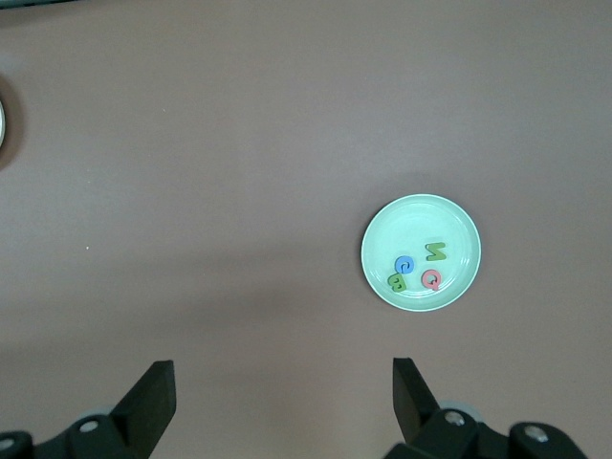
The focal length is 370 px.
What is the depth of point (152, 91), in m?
0.629
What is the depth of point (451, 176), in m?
0.623
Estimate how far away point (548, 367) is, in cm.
64.9
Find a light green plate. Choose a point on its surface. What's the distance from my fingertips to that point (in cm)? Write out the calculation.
Where the fingertips would meet: at (284, 365), depth ~ 16.4 cm
Light green plate: at (422, 241), depth ~ 63.5 cm
Ahead = object depth - fingertip depth = 63.5 - 16.4 = 47.1 cm
Right of the fingertips ~ 20.6 cm
Down from the fingertips ~ -4.2 cm
Straight-line distance = sqrt(ahead**2 + right**2 + down**2) = sqrt(47.1**2 + 20.6**2 + (-4.2)**2) = 51.6 cm
